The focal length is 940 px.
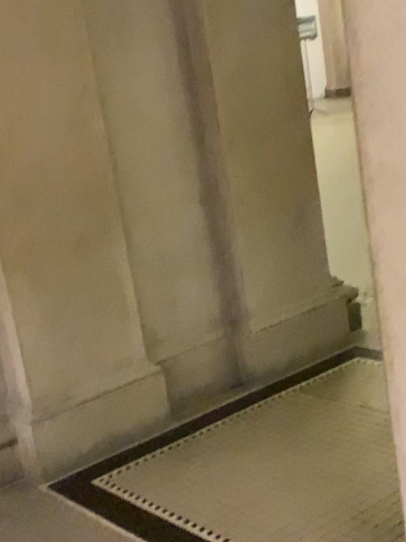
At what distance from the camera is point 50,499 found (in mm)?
3309

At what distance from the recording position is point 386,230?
1.63 meters

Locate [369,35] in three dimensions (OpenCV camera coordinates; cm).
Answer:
(27, -39, 156)

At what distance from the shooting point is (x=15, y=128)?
331 cm

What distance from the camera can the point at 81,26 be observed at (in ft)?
11.4

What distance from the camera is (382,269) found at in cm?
169

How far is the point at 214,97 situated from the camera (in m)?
3.91

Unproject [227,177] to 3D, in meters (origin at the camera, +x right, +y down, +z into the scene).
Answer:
(0.10, -0.40, 3.99)

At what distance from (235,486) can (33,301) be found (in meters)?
0.98

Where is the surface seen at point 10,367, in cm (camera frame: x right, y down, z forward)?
(-69, 35, 340)

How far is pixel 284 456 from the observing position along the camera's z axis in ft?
11.0

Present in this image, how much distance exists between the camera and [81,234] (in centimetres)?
353

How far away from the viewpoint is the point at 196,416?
387 cm
